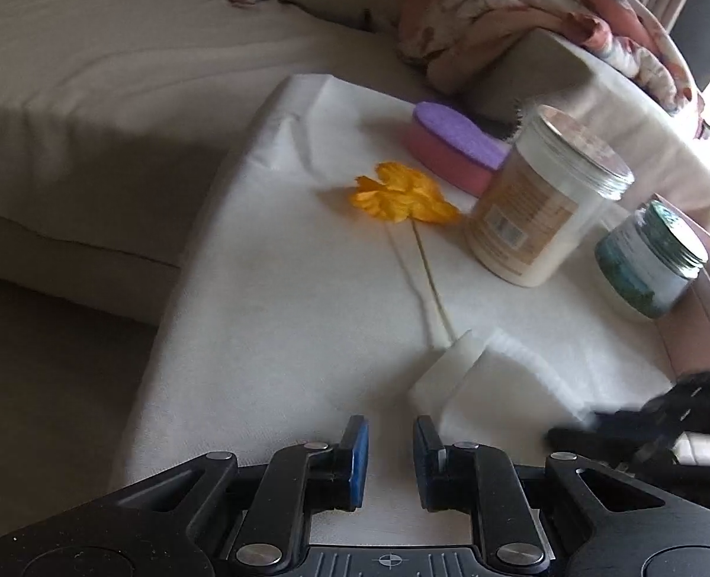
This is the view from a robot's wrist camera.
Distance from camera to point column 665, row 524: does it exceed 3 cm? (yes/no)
Yes.

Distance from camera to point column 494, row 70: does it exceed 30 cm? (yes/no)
Yes.

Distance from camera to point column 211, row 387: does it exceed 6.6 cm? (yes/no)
Yes.

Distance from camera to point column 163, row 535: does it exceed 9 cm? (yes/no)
No.

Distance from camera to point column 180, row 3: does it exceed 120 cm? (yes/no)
No.

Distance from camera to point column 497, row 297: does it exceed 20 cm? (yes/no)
Yes.

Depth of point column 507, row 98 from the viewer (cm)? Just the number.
53.0

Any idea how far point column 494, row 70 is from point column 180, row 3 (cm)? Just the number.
54.6

